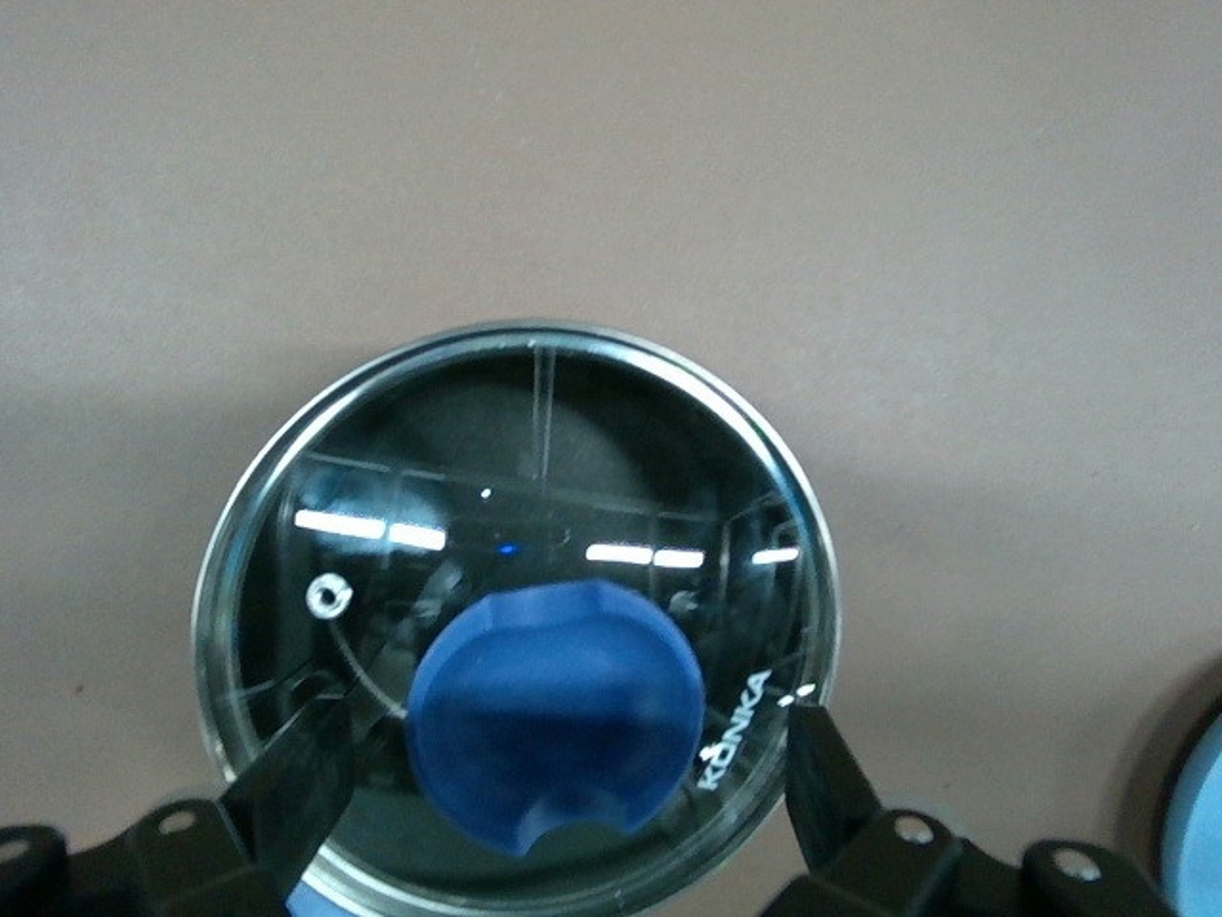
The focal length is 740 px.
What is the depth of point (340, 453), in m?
0.194
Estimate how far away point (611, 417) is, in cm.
22.7
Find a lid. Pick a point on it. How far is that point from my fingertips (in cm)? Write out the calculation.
Where the fingertips would meet: pixel (570, 746), depth ~ 16.4 cm
Lid: pixel (527, 535), depth ~ 22.2 cm
Forward = object depth - fingertip depth = 22.2 - 16.4 = 5.8 cm
Right of the fingertips ~ -1.6 cm
Down from the fingertips ~ -4.2 cm
Distance = sqrt(forward**2 + right**2 + down**2) = sqrt(5.8**2 + (-1.6)**2 + (-4.2)**2) = 7.3 cm
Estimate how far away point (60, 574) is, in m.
0.255
